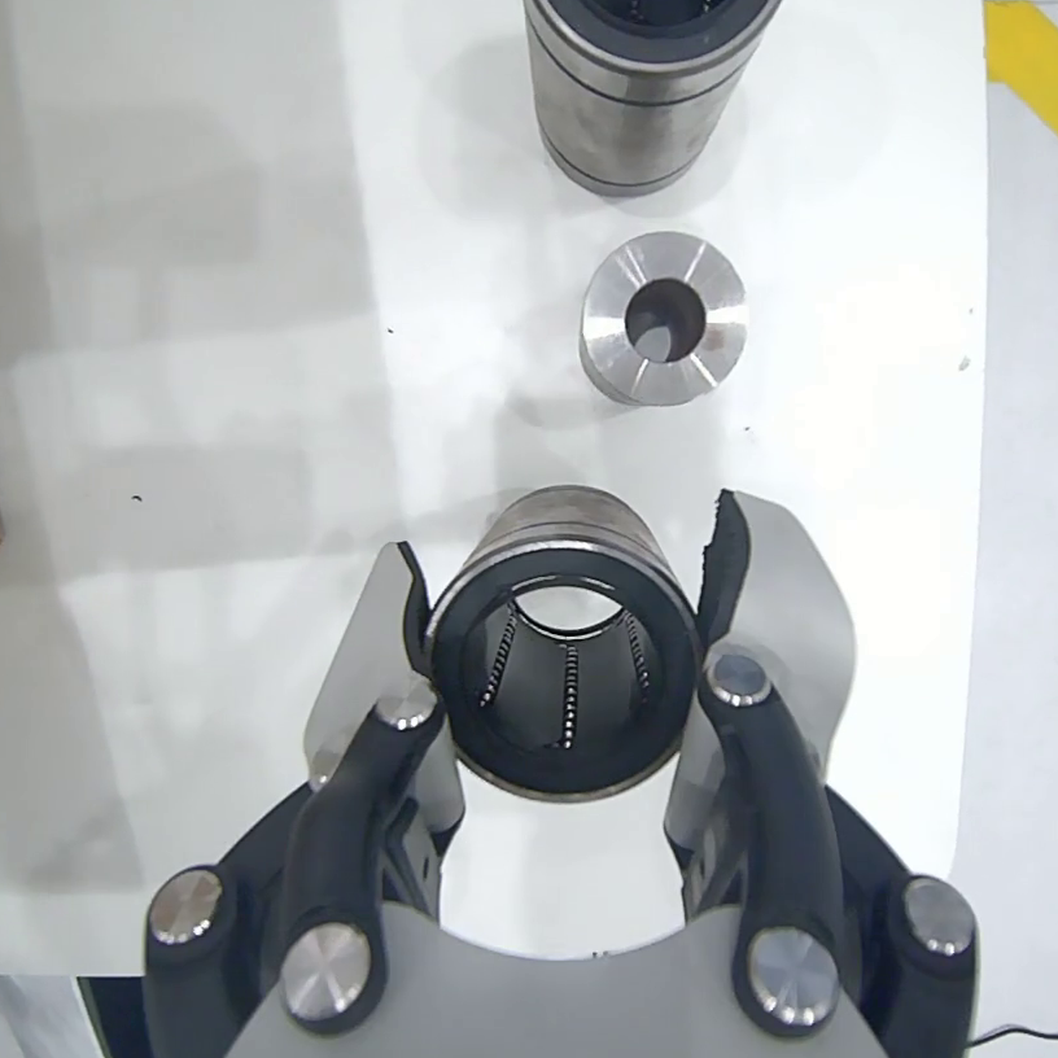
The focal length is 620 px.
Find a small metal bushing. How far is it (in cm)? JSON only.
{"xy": [663, 324], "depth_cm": 14.3}
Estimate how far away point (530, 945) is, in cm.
23.9
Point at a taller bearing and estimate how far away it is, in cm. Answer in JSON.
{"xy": [652, 30], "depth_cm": 11.0}
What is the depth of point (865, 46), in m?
0.167
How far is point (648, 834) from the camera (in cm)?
22.7
